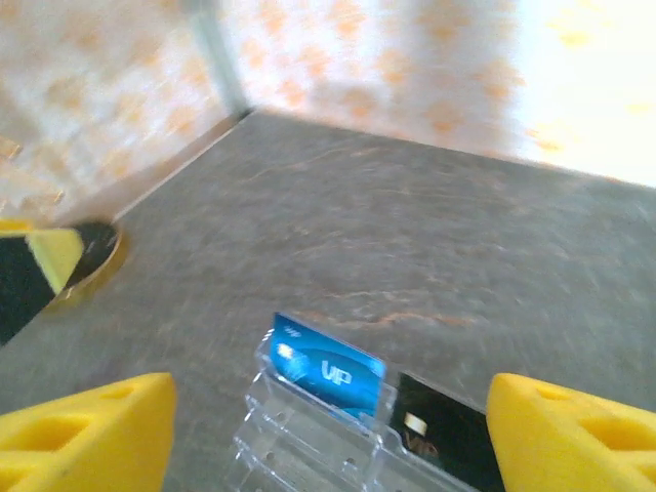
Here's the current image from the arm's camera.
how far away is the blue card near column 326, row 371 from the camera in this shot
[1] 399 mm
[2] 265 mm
2
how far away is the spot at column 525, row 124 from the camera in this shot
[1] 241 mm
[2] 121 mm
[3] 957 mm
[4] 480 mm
4
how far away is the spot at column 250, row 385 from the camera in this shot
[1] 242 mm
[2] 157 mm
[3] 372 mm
3
